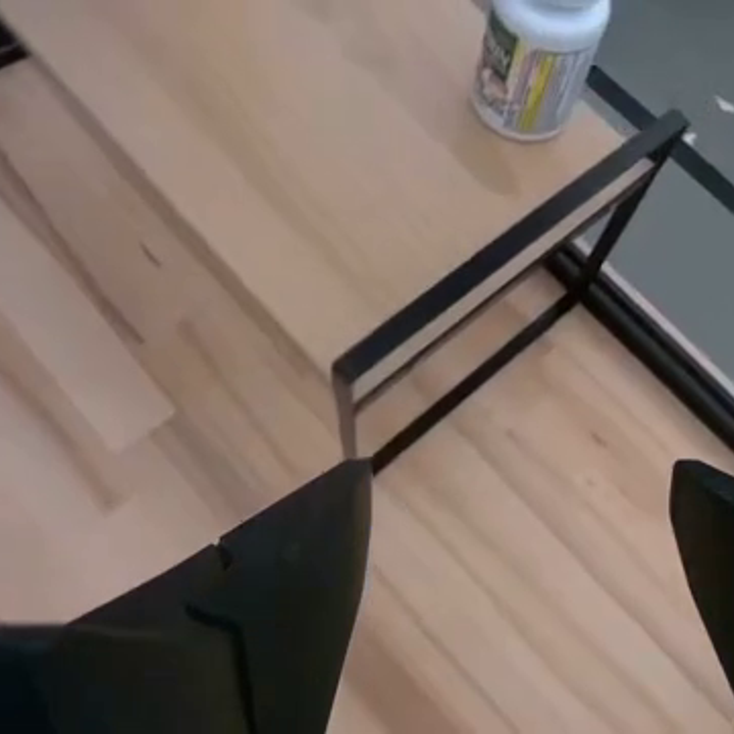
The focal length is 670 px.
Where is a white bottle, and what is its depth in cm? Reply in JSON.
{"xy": [545, 31], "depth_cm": 26.3}
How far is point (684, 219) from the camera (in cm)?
158.8
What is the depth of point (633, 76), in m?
1.738
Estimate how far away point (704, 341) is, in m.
1.466
